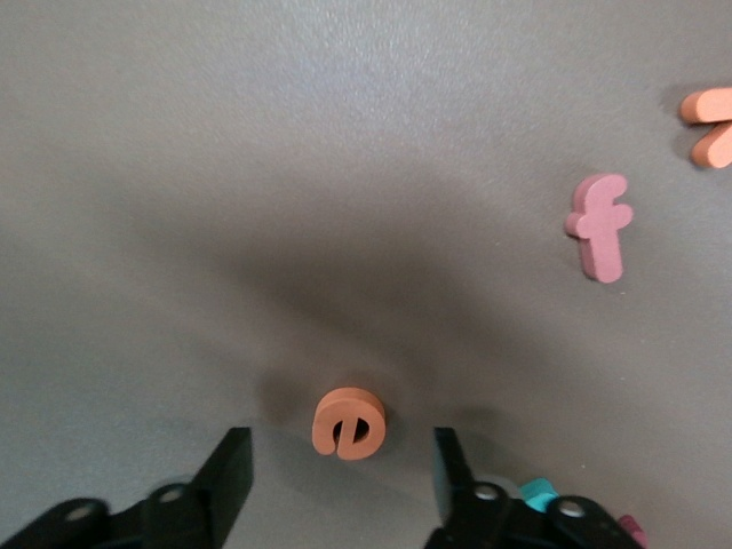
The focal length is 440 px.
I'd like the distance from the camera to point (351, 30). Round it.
about 12 cm
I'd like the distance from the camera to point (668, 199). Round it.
about 14 cm
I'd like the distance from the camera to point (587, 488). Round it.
about 17 cm
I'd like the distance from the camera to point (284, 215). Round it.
about 14 cm
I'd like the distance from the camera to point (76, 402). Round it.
about 15 cm
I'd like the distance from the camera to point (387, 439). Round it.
about 16 cm
